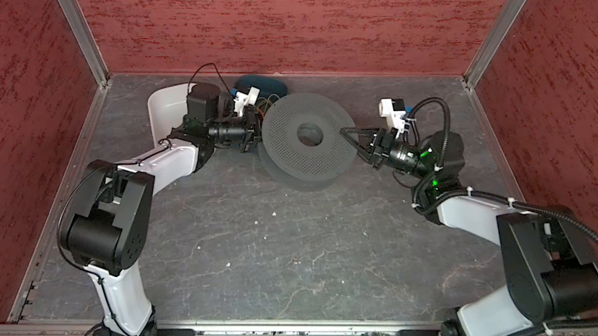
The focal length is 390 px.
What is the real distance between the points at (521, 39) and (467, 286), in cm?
65.6
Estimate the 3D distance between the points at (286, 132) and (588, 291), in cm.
50.3
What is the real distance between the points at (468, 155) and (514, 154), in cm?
13.4
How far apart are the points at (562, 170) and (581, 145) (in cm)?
8.4
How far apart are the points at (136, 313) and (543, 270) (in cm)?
58.5
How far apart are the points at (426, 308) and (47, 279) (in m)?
0.820
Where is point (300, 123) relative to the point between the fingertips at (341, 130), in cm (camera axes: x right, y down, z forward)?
-8.6, -1.3, -0.5
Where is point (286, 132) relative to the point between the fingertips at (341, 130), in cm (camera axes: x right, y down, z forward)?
-11.6, 0.3, -2.2
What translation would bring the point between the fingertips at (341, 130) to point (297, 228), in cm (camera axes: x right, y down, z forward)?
-8.3, 24.2, 12.0
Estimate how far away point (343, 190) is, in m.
0.990
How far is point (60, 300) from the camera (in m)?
0.821
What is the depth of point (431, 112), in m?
1.148
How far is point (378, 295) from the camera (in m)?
0.831
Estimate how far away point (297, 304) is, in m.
0.820
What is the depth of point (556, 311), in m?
0.449
